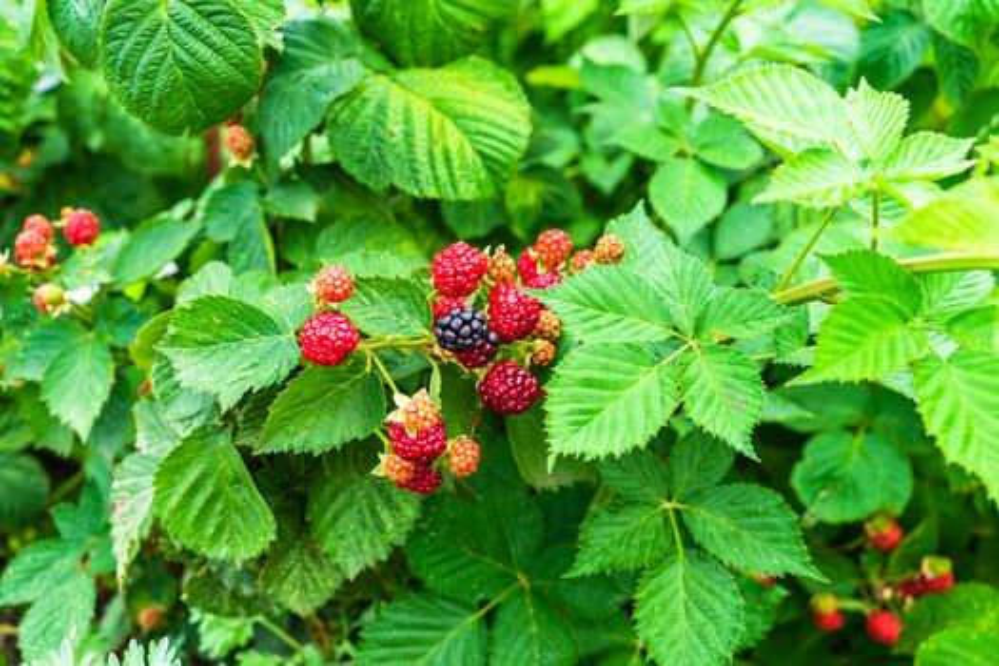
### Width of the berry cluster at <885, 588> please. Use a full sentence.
The berry cluster at <885, 588> is approximately 4.6 centimeters in width.

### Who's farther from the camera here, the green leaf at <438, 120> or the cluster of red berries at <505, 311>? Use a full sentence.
Comparing how far the green leaf at <438, 120> and the cluster of red berries at <505, 311> are from the camera, the farther is the green leaf.

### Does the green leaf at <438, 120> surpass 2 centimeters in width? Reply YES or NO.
YES

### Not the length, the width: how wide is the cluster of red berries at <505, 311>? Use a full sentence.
The width of the cluster of red berries at <505, 311> is 5.4 centimeters.

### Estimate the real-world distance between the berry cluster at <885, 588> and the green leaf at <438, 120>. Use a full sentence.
From the berry cluster at <885, 588> to the green leaf at <438, 120> it is 27.8 centimeters.

